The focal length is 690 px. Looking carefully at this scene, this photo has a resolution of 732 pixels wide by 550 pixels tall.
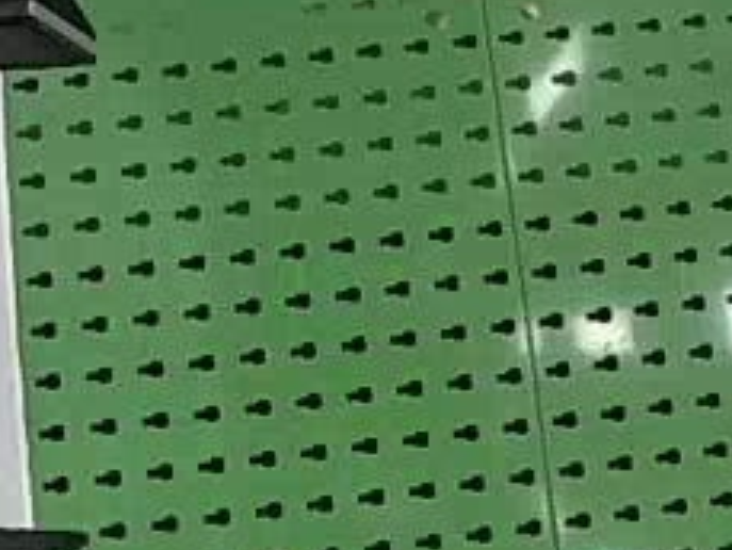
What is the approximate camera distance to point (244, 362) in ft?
2.078

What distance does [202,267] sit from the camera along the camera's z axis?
0.665 metres

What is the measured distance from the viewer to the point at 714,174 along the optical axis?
2.120ft

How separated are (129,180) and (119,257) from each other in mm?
72

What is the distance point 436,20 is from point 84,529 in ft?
1.870

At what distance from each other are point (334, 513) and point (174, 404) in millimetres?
173

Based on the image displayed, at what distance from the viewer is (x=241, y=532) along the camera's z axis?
61.2cm

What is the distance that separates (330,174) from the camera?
653 millimetres

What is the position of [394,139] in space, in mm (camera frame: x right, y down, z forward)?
(29, -128, 656)

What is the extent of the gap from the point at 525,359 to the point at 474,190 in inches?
6.51

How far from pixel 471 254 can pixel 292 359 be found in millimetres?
191

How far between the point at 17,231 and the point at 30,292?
0.189 ft

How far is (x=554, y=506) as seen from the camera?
1.999 feet

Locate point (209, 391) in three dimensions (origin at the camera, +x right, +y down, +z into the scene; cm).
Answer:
(-14.0, 10.5, 62.9)

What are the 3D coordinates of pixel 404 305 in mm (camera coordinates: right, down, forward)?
(37, 28, 635)

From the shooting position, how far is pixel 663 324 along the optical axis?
2.062 ft

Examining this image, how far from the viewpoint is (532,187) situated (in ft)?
2.122

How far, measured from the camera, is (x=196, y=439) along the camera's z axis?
62.4 centimetres
